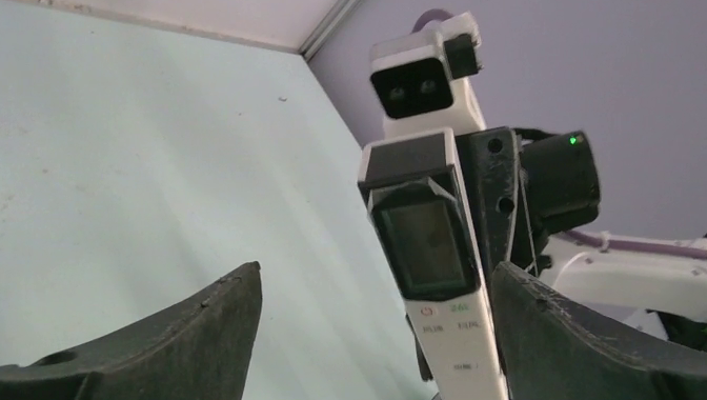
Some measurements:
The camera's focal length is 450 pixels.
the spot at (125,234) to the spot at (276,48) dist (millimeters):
594
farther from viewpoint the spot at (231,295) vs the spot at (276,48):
spot at (276,48)
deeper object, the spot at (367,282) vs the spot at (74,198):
spot at (367,282)
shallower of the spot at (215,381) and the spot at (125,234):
spot at (215,381)
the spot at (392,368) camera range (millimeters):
647
